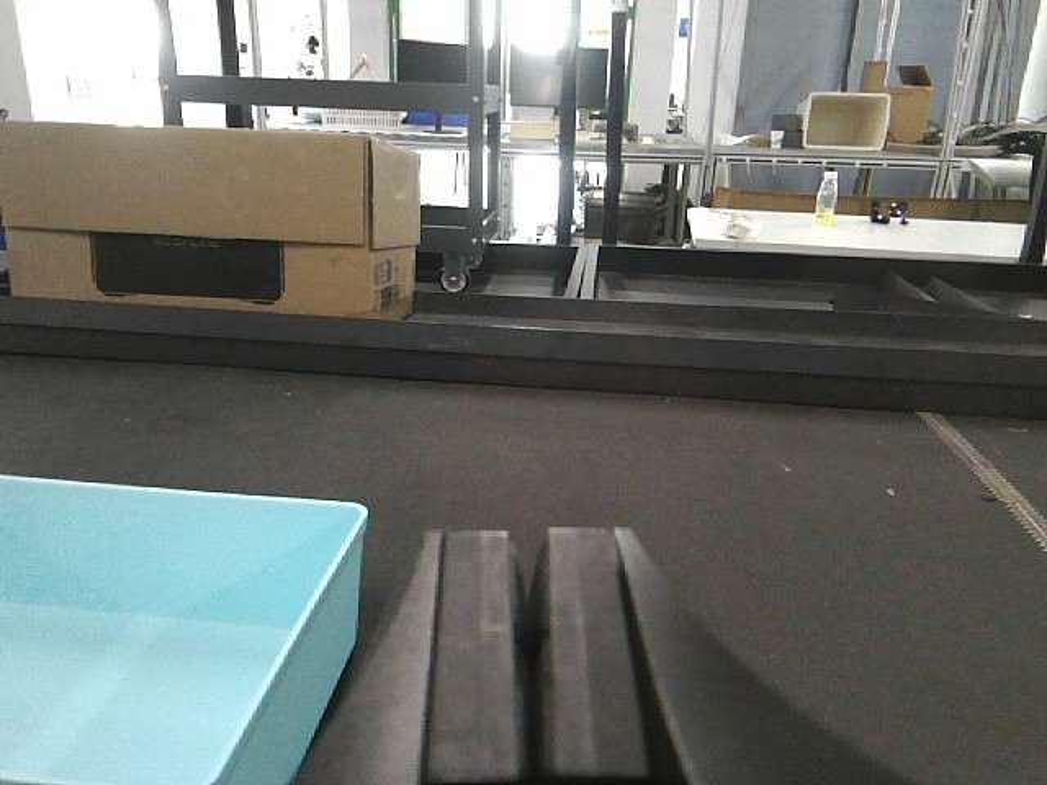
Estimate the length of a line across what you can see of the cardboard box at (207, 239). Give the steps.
Physical size: about 21.7 cm
Edges: (205, 307), (211, 129)
Apparent size = sqrt((211 - 205)^2 + (307 - 129)^2) = 178 px
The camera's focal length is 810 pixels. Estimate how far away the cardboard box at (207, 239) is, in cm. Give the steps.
Depth = focal length * physical size / apparent size = 810 * 21.7 / 178 = 98.7 cm
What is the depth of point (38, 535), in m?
0.570
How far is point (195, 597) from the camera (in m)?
0.569
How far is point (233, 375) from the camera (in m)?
1.001
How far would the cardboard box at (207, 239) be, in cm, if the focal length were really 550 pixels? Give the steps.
Depth = focal length * physical size / apparent size = 550 * 21.7 / 178 = 67.1 cm
